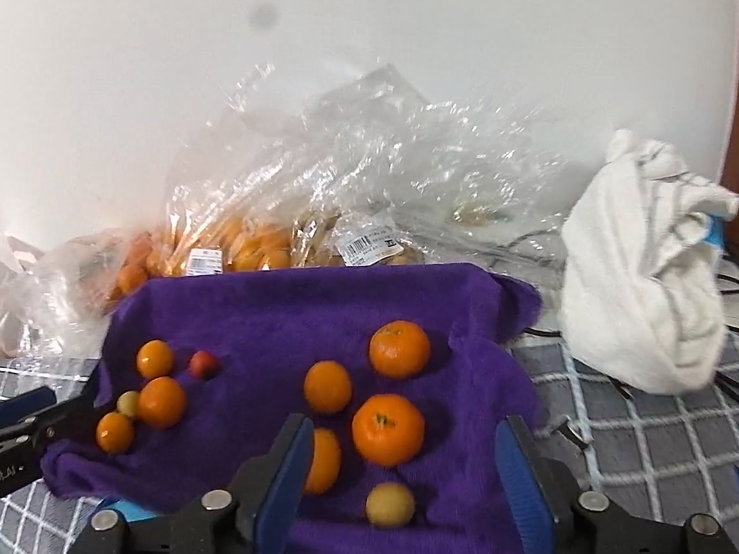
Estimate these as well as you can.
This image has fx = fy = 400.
Left/right direction to push the purple towel at (269,324) to the small yellow fruit at (391,502): right.
the bright orange fruit at (387,426) is the destination; in depth from the camera, the purple towel at (269,324) goes closer
Considering only the image's vertical axis, the way the bright orange fruit at (387,426) lies from the purple towel at (269,324) is down.
